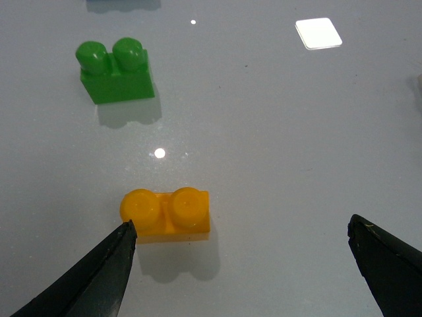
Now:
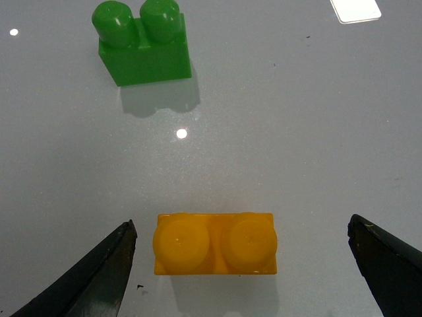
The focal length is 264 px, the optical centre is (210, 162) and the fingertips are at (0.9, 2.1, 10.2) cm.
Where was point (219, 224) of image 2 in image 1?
[168, 198]
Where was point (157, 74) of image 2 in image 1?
[126, 94]
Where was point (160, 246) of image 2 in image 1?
[125, 210]
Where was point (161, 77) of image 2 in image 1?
[130, 97]
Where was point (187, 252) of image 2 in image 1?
[143, 214]
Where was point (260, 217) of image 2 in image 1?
[198, 192]
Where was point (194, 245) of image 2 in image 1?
[148, 208]
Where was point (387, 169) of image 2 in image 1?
[302, 163]
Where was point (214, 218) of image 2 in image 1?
[166, 196]
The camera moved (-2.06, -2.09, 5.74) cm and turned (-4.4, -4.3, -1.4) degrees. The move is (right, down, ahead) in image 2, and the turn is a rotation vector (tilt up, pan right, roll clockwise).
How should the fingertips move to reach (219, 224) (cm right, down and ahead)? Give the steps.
Match in image 1: (168, 198)
Lens distortion: small
Without the rotation = (168, 198) rotated by (4.4, 4.3, 1.4) degrees = (188, 177)
Shift in y = 177 − 224 = -47 px
Pixels from centre = 177 − 162 = 15 px
Depth = (focal length × move down − pixels from centre × move ahead) ÷ shift = (264 × (-2.09) − 15 × 5.74) ÷ (-47) = (-551.76 − 86.1) ÷ (-47) = -637.86 ÷ (-47) = 13.6 cm
Right of the camera = (x − centre x) × depth ÷ focal length = (219 − 210) × 13.6 ÷ 264 = 0.5 cm
Down from the camera = (y − centre y) × depth ÷ focal length = (224 − 162) × 13.6 ÷ 264 = 3.2 cm
Offset = (right, down, depth) − fingertips = (0.5, 3.2, 13.6) − (0.9, 2.1, 10.2) = (-0.4, 1.1, 3.4) cm
Between the fingers? no
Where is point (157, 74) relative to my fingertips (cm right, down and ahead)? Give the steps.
Match in image 1: (126, 94)
Lens distortion: small
Without the rotation = (126, 94) rotated by (4.4, 4.3, 1.4) degrees = (148, 72)
Shift in x = 148 − 157 = -9 px, too small to triangulate
Depth by eye ≈ 21.2 cm
Right of the camera = (x − centre x) × depth ÷ focal length = (157 − 210) × 21.2 ÷ 264 = -4.3 cm
Down from the camera = (y − centre y) × depth ÷ focal length = (74 − 162) × 21.2 ÷ 264 = -7.1 cm
Offset = (right, down, depth) − fingertips = (-4.3, -7.1, 21.2) − (0.9, 2.1, 10.2) = (-5.2, -9.2, 11.0) cm
Between the fingers? no
